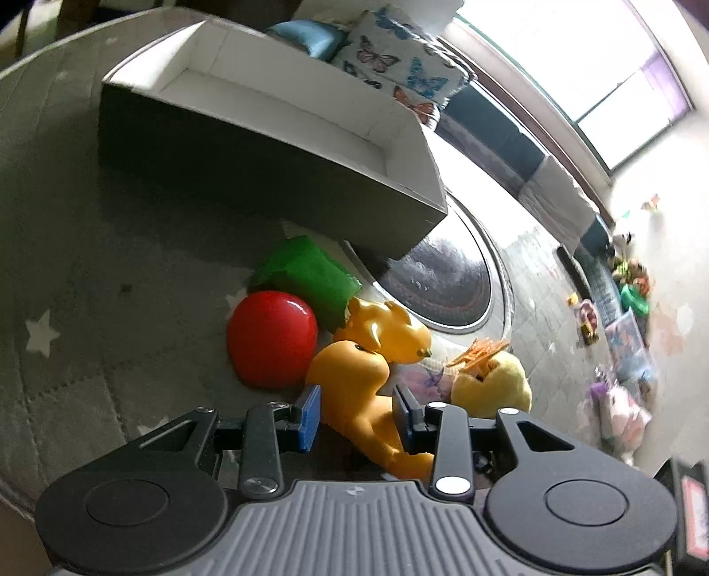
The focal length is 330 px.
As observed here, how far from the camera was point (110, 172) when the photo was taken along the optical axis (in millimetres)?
180

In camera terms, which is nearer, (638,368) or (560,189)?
(638,368)

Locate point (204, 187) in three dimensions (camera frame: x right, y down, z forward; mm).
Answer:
(-111, -92, 212)

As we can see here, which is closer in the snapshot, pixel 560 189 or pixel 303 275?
pixel 303 275

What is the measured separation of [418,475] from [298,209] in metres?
0.197

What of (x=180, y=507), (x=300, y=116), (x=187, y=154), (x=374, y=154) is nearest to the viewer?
(x=180, y=507)

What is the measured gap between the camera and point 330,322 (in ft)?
0.704

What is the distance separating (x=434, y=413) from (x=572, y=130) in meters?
3.088

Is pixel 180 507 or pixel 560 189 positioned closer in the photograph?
pixel 180 507

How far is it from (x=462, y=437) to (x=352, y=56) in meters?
1.714

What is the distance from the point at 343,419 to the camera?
0.163 meters

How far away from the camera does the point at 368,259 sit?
0.949 ft

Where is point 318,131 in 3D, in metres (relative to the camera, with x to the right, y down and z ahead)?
(-0.043, -0.205, 0.332)

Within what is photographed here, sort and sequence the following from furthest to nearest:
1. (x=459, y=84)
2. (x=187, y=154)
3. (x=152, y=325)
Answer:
(x=459, y=84), (x=187, y=154), (x=152, y=325)

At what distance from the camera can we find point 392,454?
15.4 cm

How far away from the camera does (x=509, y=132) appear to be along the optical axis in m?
1.644

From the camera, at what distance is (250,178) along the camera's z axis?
0.683 ft

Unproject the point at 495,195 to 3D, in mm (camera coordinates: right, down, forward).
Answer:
(273, -232, 584)

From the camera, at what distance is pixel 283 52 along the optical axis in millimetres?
270

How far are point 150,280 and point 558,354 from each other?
500 millimetres

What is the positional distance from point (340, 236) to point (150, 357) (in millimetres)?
174

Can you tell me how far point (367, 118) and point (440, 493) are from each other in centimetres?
39.8

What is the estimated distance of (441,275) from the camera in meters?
0.341
